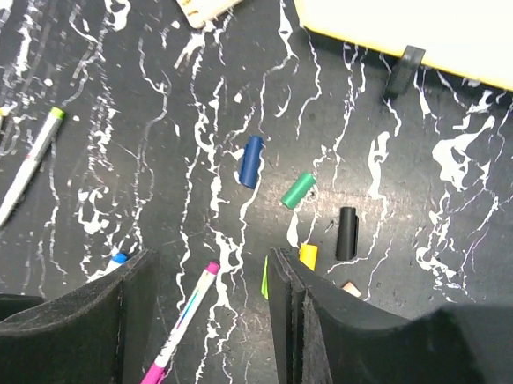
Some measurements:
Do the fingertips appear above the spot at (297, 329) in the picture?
yes
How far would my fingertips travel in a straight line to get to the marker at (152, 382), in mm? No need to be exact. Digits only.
200
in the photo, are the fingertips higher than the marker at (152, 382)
yes
